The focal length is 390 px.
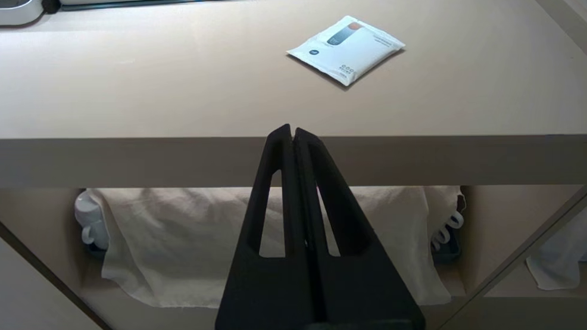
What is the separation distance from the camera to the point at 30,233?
595 mm

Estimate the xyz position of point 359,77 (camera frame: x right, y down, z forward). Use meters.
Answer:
(0.077, -0.106, 0.469)

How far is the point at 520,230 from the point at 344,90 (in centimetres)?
40.8

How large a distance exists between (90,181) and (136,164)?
0.074m

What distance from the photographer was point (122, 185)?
45.5 centimetres

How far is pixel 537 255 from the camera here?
33.68 inches

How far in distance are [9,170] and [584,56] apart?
72.1 centimetres

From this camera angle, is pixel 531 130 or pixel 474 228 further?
pixel 474 228

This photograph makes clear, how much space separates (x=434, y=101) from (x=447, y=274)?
0.517m

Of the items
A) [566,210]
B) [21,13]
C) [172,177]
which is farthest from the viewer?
[566,210]

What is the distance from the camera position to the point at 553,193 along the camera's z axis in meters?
0.569

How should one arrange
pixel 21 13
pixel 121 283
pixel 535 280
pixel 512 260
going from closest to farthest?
pixel 21 13
pixel 512 260
pixel 121 283
pixel 535 280

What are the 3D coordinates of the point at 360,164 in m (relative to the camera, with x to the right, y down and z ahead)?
(0.074, -0.001, 0.443)

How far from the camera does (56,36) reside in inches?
19.86

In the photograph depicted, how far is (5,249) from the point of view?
561mm

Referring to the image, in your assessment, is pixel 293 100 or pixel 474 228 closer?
pixel 293 100

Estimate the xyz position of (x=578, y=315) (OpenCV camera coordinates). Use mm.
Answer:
(634, 336, 926)

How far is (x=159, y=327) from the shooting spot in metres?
0.905

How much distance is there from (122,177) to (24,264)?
330mm

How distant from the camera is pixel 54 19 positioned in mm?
528

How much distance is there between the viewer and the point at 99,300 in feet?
2.577

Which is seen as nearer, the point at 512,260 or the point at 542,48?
the point at 542,48

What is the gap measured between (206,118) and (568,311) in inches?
36.45
